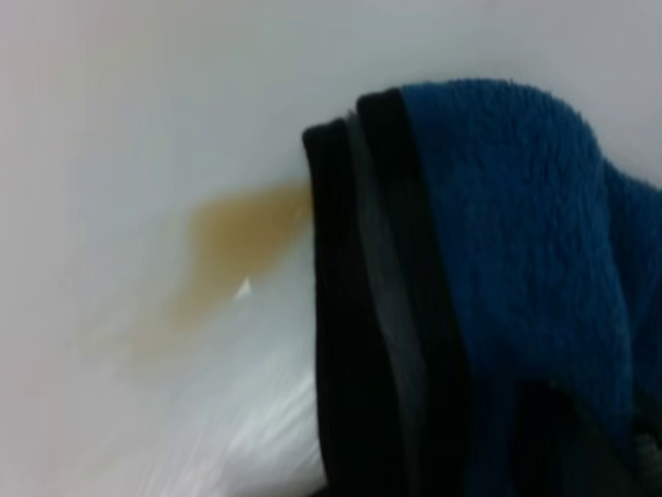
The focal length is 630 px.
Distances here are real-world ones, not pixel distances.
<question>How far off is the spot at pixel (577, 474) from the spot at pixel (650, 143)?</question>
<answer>9.8 cm</answer>
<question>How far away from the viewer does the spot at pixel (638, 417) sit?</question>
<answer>10.9 cm</answer>
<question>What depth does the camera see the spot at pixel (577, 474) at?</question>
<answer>9.2 cm</answer>
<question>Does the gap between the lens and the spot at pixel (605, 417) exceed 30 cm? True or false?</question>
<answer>false</answer>
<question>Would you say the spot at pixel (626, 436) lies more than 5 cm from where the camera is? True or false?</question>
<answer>true</answer>
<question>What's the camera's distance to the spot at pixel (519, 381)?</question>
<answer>11.4 cm</answer>
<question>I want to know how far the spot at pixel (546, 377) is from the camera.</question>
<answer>11.1 cm</answer>
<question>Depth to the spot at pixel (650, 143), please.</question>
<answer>15.6 cm</answer>
